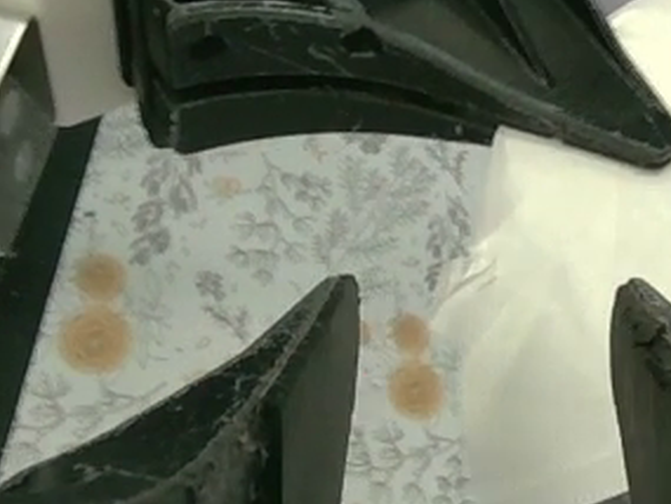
The offset in depth of the surface at <38, 448> relative to the surface at <530, 500> is 13 in.
